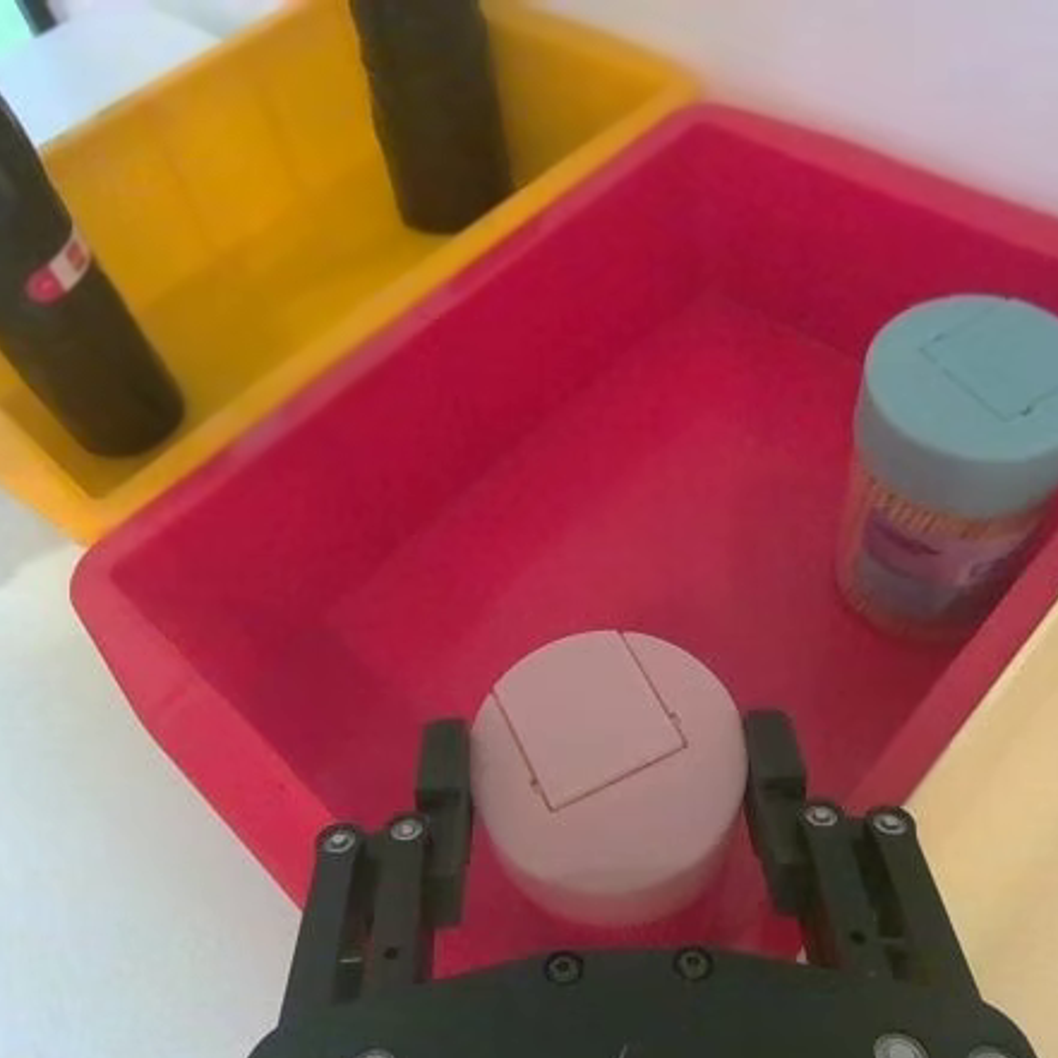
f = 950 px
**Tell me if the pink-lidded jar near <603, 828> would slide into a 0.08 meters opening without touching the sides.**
yes

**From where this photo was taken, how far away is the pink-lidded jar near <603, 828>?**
I'd say 144 millimeters.

